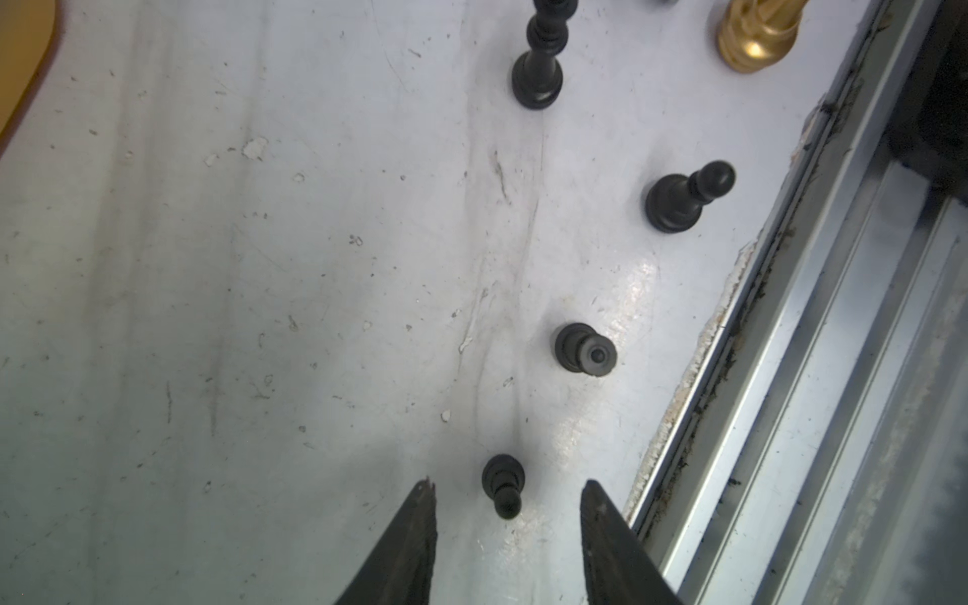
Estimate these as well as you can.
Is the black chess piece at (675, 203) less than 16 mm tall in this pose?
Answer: no
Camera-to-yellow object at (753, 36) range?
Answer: Looks like 126 mm.
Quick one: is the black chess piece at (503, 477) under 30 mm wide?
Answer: yes
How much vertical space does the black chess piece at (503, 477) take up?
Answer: It's 19 mm tall.
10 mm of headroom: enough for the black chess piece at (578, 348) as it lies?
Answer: no
